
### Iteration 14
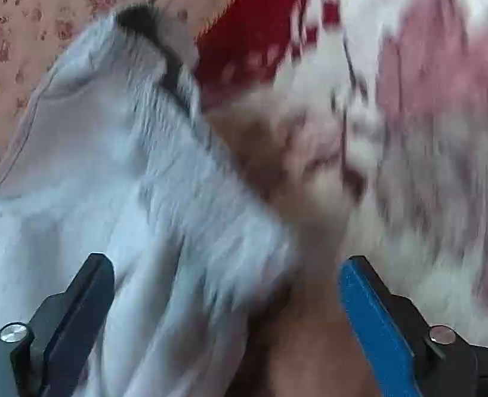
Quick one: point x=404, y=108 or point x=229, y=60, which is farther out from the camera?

The farther one is point x=229, y=60.


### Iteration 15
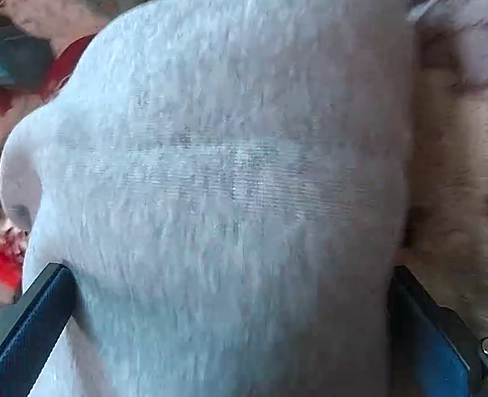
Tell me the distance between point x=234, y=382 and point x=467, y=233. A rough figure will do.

~8cm

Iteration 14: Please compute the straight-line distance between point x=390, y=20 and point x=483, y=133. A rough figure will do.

Straight line: 9cm.

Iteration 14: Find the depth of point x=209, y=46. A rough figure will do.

It's about 38cm away.


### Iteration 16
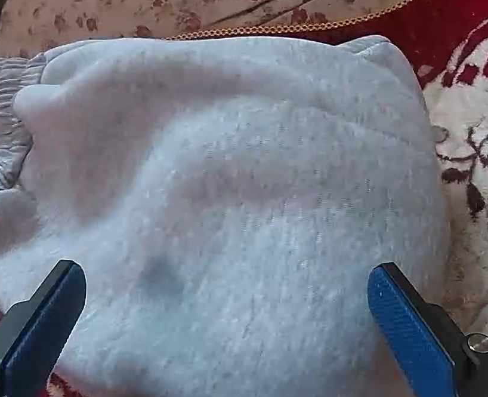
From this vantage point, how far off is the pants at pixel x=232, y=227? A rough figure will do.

14cm, roughly.

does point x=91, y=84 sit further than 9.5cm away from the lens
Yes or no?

Yes.

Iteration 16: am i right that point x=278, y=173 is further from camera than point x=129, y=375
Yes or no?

Yes.

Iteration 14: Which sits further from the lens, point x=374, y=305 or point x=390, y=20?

Point x=390, y=20, I'd say.

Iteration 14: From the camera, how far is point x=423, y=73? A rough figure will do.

16cm from the camera.

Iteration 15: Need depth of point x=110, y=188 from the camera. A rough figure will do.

10cm from the camera.

